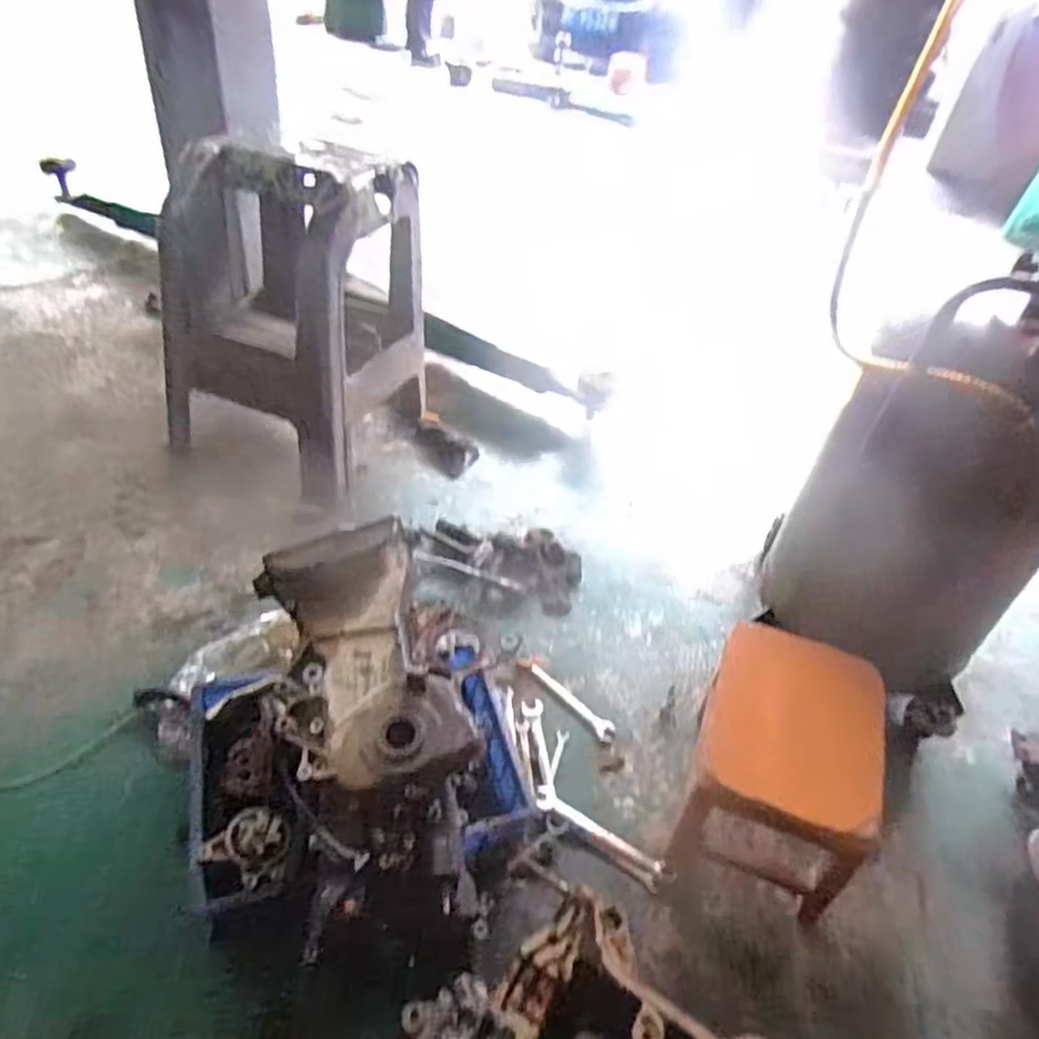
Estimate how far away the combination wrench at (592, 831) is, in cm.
110.6
